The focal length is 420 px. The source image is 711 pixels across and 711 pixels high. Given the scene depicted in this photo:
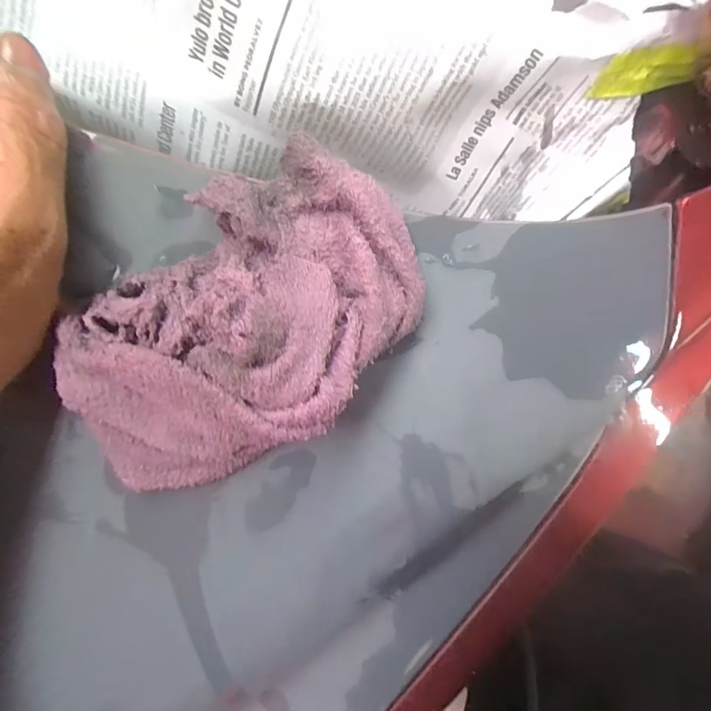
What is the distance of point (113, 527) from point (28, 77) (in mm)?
166

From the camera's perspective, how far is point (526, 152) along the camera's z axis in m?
0.202

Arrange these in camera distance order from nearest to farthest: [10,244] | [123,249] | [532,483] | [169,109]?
1. [10,244]
2. [123,249]
3. [169,109]
4. [532,483]

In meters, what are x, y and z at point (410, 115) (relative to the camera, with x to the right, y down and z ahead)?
(0.023, -0.102, 0.179)

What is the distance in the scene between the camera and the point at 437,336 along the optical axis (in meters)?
0.175

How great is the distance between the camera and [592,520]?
24.3 centimetres

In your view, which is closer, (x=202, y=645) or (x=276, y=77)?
(x=276, y=77)

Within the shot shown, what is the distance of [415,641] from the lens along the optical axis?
0.782ft

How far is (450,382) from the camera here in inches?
7.06

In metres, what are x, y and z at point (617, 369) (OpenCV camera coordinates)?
(0.117, 0.006, 0.189)

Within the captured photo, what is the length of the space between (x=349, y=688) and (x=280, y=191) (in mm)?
263

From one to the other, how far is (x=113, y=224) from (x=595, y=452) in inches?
10.04

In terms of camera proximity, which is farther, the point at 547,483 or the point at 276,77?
the point at 547,483

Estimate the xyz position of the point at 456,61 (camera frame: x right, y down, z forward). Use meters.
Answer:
(0.040, -0.116, 0.166)

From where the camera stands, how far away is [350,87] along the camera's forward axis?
0.565ft

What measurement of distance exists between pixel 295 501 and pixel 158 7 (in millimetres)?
206

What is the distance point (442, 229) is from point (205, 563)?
17.1 cm

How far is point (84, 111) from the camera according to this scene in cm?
19.3

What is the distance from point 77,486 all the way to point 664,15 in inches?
11.66

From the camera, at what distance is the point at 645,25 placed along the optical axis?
0.166m

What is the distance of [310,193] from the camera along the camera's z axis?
149 mm

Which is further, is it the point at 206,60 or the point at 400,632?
the point at 400,632

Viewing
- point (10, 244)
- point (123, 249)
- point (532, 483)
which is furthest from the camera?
point (532, 483)
